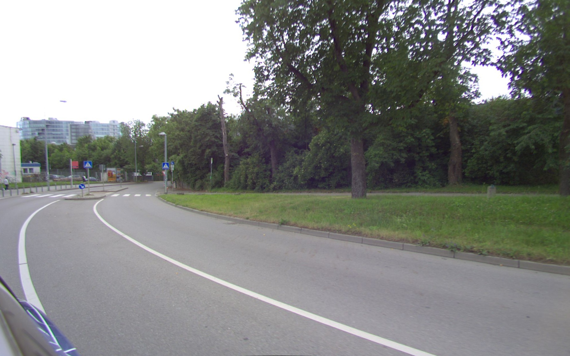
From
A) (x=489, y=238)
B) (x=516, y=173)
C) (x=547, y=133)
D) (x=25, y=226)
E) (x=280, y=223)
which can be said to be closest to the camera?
(x=489, y=238)

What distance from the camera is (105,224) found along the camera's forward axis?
35.4 feet

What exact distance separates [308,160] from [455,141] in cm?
1015

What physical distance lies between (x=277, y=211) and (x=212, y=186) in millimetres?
20182

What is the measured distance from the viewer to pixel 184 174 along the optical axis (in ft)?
125

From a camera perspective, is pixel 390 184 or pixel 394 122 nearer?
pixel 394 122

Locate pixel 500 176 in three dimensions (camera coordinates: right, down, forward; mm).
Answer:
(13417, -17, 18056)

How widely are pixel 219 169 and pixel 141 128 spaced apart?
4625cm

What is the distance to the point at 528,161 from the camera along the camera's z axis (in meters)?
20.0

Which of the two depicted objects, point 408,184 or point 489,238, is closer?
point 489,238

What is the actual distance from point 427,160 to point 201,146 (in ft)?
72.3

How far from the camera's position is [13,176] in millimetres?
47298

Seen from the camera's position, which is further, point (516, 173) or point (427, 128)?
point (427, 128)

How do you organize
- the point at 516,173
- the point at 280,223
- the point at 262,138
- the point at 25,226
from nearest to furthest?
1. the point at 280,223
2. the point at 25,226
3. the point at 516,173
4. the point at 262,138

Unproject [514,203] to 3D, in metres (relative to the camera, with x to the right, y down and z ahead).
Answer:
(5.80, 0.64, 7.35)

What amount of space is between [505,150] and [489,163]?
1053 mm

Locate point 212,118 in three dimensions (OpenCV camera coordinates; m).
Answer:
(-7.11, -5.89, 30.76)

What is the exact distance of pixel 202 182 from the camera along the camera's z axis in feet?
116

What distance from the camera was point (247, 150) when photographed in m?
30.0

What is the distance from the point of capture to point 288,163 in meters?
25.3

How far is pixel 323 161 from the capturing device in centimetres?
2258

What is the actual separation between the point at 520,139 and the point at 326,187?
40.2 ft

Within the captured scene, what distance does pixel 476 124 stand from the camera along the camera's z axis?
1901cm
